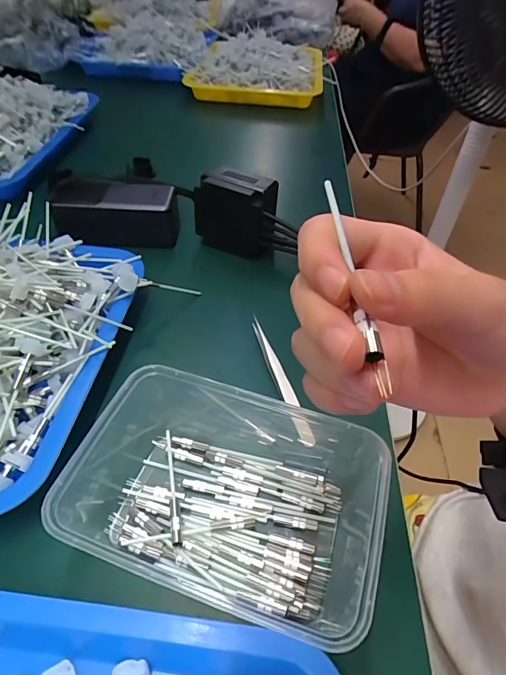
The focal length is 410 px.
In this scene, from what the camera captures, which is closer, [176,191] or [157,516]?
[157,516]

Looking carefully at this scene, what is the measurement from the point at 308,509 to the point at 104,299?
0.761 feet

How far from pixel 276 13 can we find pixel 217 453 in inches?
46.23

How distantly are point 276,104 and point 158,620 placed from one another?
0.805 meters

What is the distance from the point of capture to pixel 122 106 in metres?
0.842

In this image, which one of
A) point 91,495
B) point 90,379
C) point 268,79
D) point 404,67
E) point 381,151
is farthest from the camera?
point 381,151

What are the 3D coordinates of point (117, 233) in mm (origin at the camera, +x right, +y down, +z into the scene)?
(-151, -116, 463)

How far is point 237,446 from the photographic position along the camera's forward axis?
0.298 metres

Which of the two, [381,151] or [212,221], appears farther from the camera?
[381,151]

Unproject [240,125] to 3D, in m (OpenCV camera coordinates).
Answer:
(-0.022, -0.389, 0.761)

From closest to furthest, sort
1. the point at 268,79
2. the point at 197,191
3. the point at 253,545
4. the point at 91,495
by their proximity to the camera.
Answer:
1. the point at 253,545
2. the point at 91,495
3. the point at 197,191
4. the point at 268,79

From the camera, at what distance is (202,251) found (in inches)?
18.57

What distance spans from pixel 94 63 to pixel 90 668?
0.990 meters

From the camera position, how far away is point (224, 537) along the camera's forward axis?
25.6 cm

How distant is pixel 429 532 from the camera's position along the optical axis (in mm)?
412

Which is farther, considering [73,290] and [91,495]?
[73,290]

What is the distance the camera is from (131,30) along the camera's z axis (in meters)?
0.860

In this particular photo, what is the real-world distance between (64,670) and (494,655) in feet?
0.852

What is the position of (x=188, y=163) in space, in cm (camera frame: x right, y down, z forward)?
(-12.9, -34.9, 83.2)

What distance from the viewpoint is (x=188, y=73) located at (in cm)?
77.0

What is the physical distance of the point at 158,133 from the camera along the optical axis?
0.837 metres

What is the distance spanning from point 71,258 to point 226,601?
317 mm

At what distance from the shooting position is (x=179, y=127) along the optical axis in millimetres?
811
